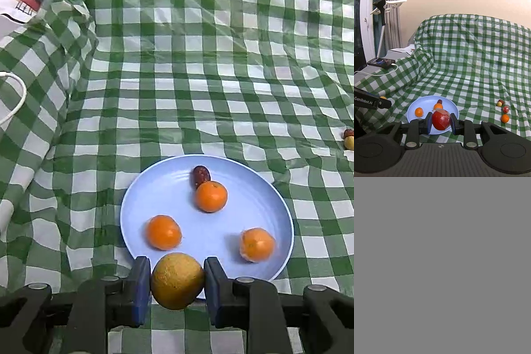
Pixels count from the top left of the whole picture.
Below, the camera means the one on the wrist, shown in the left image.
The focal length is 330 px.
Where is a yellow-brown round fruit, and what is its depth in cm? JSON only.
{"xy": [178, 280], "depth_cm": 12.3}
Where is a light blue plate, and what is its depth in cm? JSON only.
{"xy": [246, 203], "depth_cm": 41.2}
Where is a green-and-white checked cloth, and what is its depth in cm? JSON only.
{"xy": [255, 44], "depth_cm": 63.1}
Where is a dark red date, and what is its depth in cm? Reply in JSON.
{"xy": [200, 175], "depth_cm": 41.7}
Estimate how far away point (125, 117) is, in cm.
50.5
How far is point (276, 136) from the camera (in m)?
0.513
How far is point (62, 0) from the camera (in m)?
0.420
